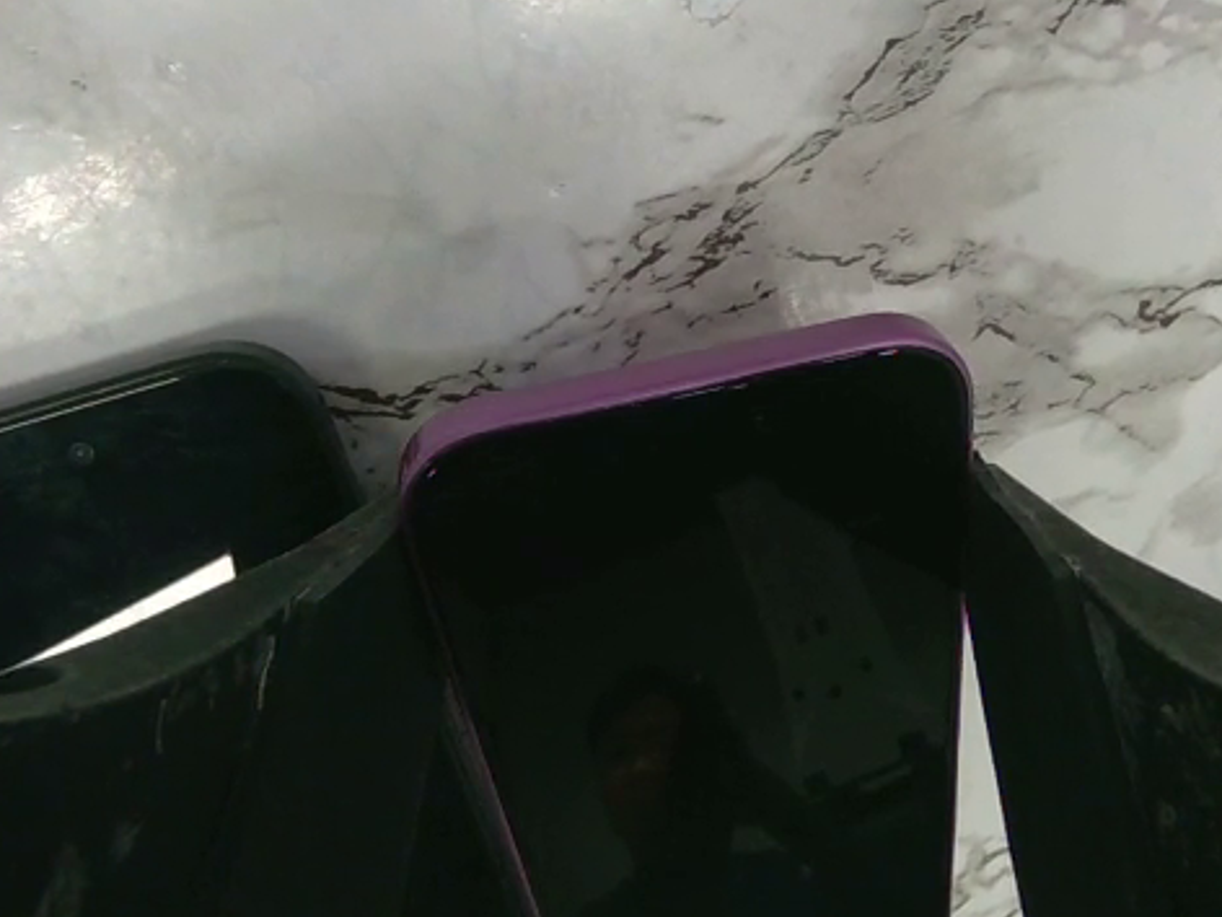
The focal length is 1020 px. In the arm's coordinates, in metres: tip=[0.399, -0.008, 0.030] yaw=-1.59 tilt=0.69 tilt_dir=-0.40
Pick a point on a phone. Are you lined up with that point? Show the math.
Phone: at (695, 687)
Going straight down, the gripper lands at: (713, 489)
Offset right in the picture ~ -0.005 m
Offset up in the picture ~ -0.026 m
Picture right, in the arm's axes = (cos(yaw), sin(yaw)) = (cos(-1.59), sin(-1.59)) = (-0.019, -1.000)
Picture up, in the arm's axes = (-sin(yaw), cos(yaw)) = (1.000, -0.019)
Move = offset right * picture right + offset up * picture up = -0.005 * (-0.019, -1.000) + (-0.026) * (1.000, -0.019) = (-0.026, 0.005) m
New position = tip + move = (0.399, -0.008) + (-0.026, 0.005) = (0.373, -0.003) m
Distance to move = sqrt((-0.026)**2 + 0.005**2) = 0.026 m
Lined up (within 0.02 m)? 0.026 >= 0.02, so no
